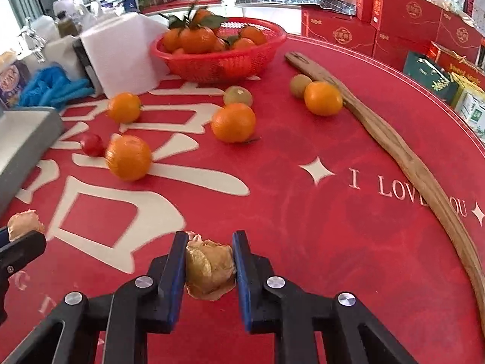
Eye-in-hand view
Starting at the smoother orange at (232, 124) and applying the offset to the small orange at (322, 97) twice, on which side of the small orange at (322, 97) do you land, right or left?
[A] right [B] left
[A]
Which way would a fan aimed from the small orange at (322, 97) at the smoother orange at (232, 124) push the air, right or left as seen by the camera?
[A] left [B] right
[A]
